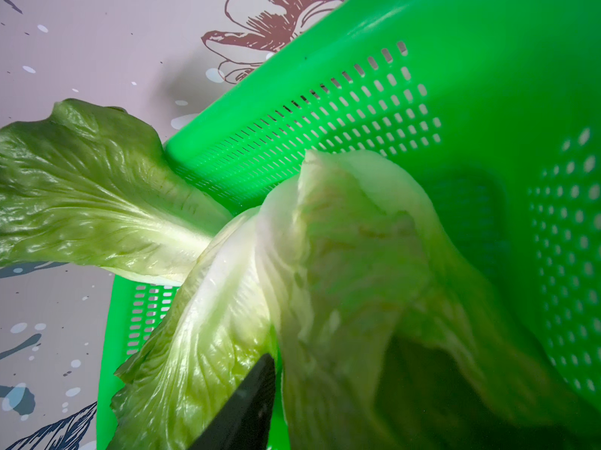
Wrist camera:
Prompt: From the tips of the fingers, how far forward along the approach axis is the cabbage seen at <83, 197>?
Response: about 10.1 cm

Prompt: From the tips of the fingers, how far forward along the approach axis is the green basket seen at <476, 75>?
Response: about 6.0 cm

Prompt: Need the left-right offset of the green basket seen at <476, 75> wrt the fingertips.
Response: right by 5.8 cm

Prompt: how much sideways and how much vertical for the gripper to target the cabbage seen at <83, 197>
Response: left by 18.0 cm, up by 2.4 cm

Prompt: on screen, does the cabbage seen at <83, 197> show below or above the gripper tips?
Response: above

